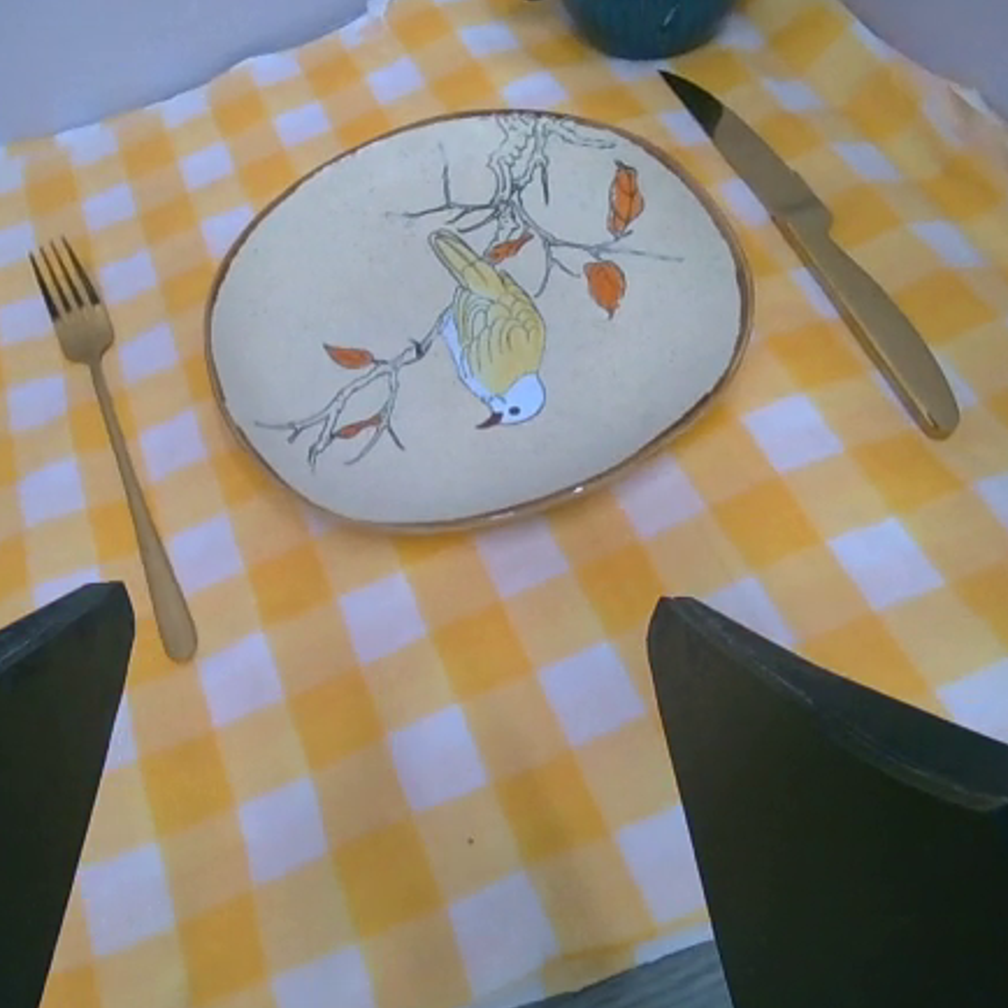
distance camera to the orange checked cloth (centimetres): 26.3
direct distance the bird plate near (498, 300)–the knife near (879, 324) (centimetres): 13.5
the bird plate - width (centimetres): 20.1
the bird plate depth value (centimetres): 34.9
